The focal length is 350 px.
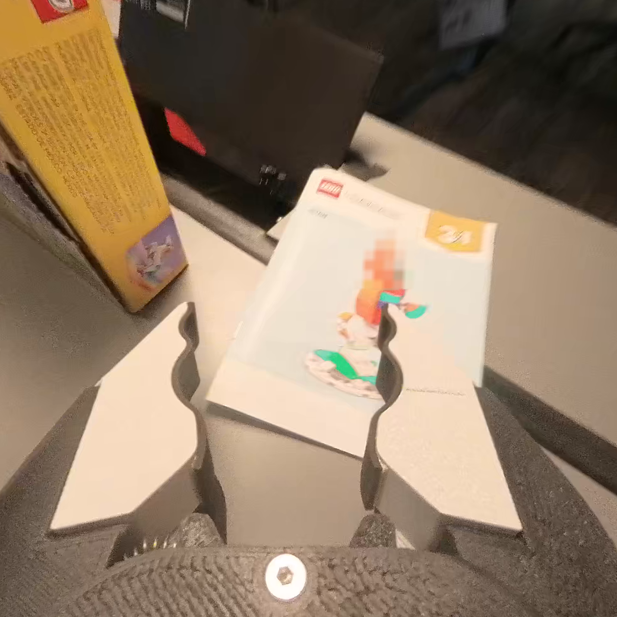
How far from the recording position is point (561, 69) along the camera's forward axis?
203.5 cm

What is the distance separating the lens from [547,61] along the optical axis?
208.1 centimetres

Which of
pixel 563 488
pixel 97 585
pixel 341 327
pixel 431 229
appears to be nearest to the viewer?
pixel 97 585

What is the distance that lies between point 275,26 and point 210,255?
18.0cm

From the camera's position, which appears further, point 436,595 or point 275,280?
point 275,280

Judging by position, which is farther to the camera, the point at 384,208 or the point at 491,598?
the point at 384,208

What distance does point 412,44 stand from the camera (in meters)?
2.08

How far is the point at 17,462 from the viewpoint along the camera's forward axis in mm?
141

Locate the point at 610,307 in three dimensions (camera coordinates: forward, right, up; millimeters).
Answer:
(216, 176, -1)

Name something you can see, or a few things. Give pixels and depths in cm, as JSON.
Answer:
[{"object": "lego box", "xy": [54, 100], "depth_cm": 11.0}]

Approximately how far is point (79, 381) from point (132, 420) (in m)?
0.11

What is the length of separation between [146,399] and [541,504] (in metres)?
0.09

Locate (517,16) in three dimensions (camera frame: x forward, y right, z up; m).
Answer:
(2.390, 1.280, 1.793)

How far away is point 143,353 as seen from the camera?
9.9cm

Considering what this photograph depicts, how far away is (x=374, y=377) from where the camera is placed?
0.18 metres

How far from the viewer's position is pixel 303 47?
260 mm

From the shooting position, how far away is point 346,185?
0.813ft

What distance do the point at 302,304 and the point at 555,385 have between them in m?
0.14
